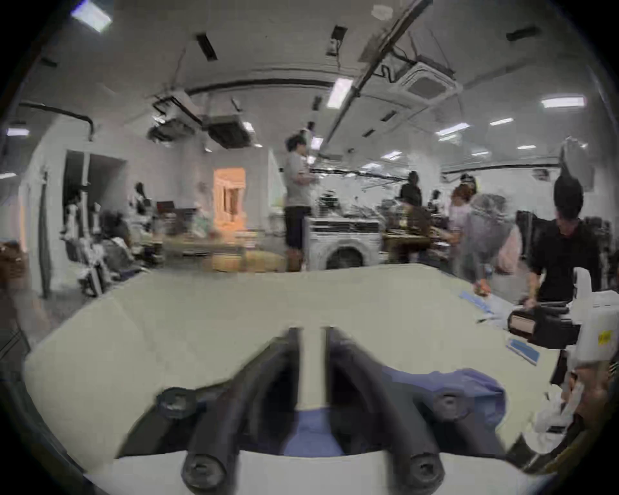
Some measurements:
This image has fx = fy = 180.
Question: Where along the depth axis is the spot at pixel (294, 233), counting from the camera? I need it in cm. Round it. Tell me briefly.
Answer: It's roughly 198 centimetres from the lens.

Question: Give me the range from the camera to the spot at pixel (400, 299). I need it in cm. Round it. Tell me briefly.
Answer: I'd estimate 71 centimetres.

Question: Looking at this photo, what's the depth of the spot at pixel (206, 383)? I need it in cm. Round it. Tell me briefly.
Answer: Somewhere near 29 centimetres.

